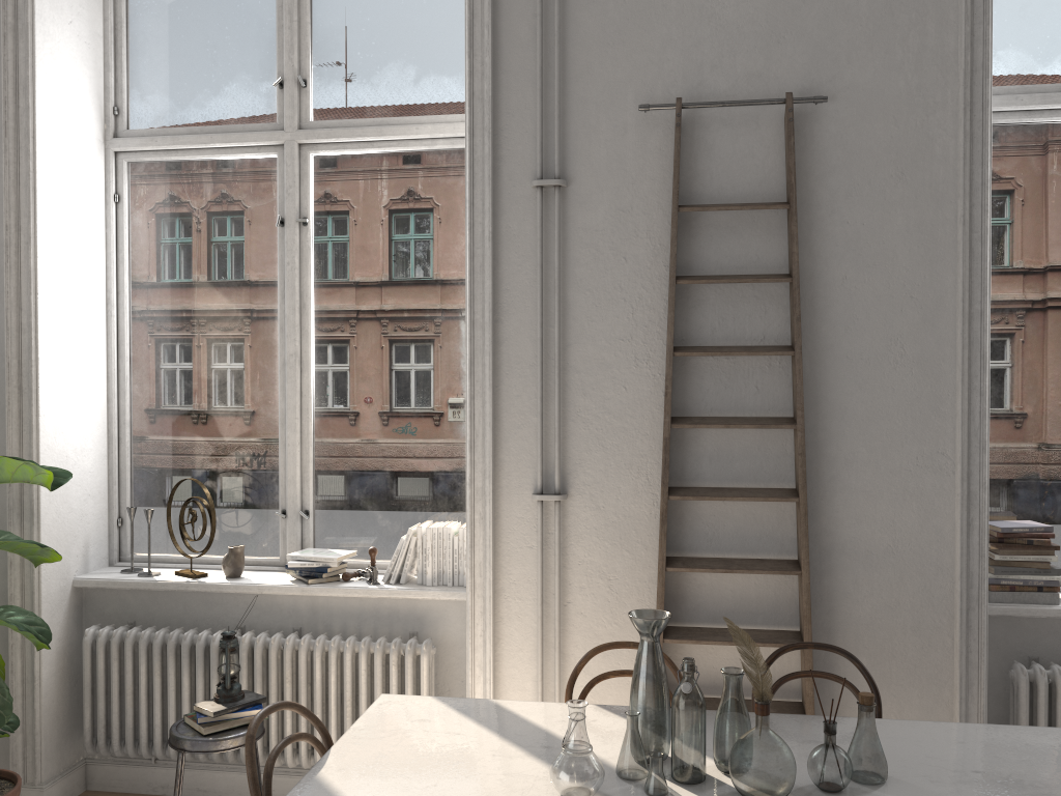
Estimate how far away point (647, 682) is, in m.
2.368
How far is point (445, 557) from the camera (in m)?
3.877
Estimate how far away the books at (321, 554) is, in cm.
394.2
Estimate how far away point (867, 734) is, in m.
2.251
